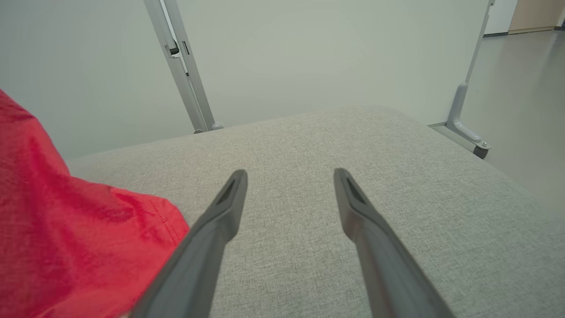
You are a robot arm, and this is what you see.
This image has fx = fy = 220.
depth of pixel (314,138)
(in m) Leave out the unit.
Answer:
0.341
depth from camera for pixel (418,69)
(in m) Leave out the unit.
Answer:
0.759
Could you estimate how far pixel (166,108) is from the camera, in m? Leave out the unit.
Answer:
0.685
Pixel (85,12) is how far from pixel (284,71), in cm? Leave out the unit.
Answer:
54.3
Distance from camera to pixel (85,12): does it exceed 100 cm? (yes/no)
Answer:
no
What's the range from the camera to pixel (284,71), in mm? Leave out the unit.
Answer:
693
